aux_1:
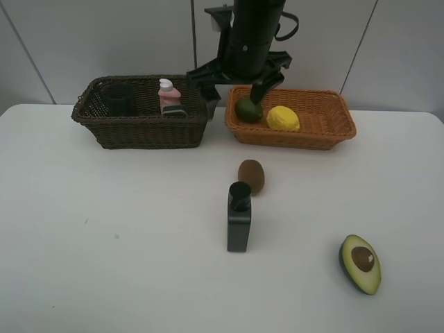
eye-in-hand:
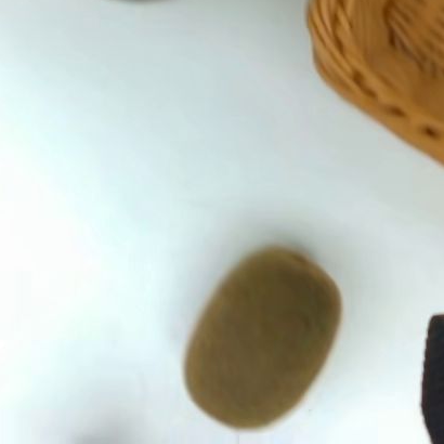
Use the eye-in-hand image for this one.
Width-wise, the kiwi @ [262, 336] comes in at 56 millimetres.
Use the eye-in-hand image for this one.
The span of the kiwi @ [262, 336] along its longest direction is 81 millimetres.
